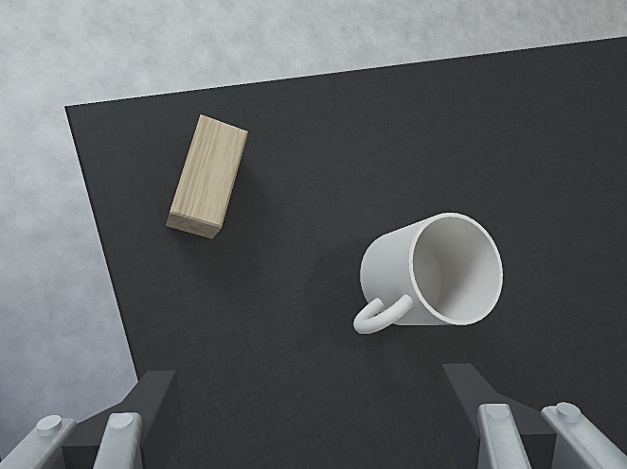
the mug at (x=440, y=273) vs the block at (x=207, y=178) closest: the block
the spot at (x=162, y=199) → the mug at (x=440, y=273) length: 9.6 inches
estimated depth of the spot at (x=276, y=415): 13.5 inches
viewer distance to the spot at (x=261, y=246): 14.3 inches
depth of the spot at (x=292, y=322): 14.2 inches
